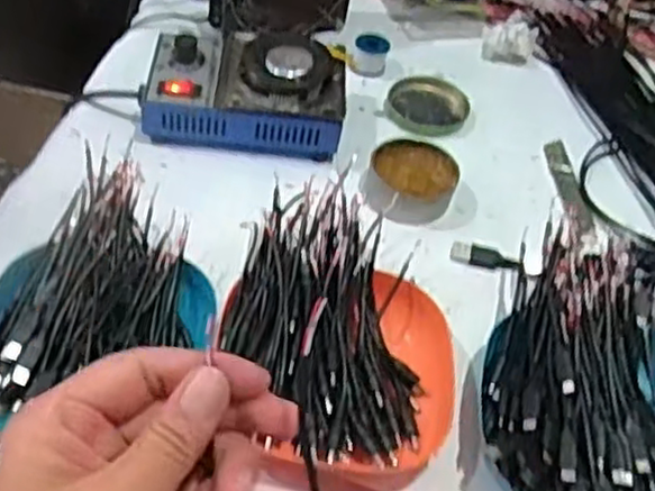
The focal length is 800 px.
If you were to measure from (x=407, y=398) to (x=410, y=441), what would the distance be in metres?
0.028

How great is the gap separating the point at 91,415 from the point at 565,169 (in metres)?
0.485

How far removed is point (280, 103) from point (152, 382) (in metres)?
0.358

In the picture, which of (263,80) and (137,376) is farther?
(263,80)

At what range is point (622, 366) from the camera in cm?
49.1

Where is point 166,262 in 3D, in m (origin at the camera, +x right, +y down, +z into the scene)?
(-0.100, 0.011, 0.491)

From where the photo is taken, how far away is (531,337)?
0.487m

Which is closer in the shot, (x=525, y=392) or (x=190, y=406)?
(x=190, y=406)

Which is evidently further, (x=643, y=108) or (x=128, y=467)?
(x=643, y=108)

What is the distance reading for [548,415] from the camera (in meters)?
0.445

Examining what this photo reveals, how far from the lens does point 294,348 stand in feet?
1.527

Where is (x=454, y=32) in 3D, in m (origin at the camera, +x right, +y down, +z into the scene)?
(0.113, -0.193, 0.748)

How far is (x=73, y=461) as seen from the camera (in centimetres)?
24.9

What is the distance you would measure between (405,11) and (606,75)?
0.602 ft

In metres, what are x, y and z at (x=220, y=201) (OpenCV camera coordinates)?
(-0.078, -0.032, 0.581)

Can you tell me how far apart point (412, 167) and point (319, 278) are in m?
0.143

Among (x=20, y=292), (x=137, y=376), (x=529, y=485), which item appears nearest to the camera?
(x=137, y=376)

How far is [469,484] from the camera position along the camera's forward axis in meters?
0.460

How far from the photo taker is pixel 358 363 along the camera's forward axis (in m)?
0.477

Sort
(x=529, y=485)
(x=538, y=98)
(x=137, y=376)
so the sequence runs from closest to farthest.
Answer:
(x=137, y=376)
(x=529, y=485)
(x=538, y=98)

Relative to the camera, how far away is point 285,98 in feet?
1.955

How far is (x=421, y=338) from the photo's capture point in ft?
1.649

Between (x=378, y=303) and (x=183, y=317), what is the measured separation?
0.123 meters
